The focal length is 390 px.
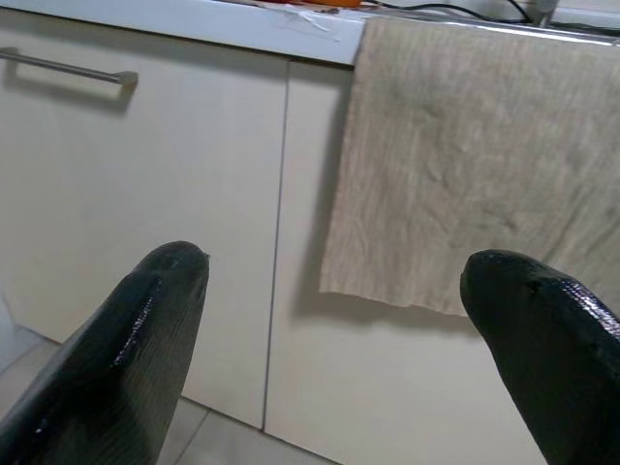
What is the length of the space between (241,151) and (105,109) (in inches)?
7.51

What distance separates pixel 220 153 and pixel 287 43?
154mm

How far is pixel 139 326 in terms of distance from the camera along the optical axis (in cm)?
6.3

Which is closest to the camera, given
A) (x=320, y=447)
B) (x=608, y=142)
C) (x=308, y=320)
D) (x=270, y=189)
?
(x=608, y=142)

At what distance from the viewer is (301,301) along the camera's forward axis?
526 millimetres

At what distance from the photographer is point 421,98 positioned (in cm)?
32.8

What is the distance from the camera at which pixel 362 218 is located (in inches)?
16.48

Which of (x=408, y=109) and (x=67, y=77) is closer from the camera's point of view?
(x=408, y=109)

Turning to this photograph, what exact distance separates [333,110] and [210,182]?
0.610 ft

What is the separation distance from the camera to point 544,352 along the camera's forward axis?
2.82 inches

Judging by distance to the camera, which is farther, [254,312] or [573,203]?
[254,312]

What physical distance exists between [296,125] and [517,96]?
20.4 cm

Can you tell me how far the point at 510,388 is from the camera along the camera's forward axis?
0.275ft

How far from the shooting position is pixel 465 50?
30.5 cm

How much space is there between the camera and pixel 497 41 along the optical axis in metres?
0.303

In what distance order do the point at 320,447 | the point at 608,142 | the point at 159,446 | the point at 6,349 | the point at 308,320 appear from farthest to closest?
1. the point at 6,349
2. the point at 320,447
3. the point at 308,320
4. the point at 608,142
5. the point at 159,446

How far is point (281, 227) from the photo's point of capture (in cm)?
47.5

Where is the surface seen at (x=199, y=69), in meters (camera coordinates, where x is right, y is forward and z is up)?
(-0.119, 0.411, 0.168)

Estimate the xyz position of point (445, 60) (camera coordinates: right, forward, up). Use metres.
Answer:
(0.107, 0.310, 0.134)

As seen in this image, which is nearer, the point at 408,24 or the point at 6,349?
the point at 408,24

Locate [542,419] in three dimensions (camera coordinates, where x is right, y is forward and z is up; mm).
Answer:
(44, 73, -37)

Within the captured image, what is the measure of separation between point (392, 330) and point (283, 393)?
26.6 cm

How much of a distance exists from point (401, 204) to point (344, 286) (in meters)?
0.133
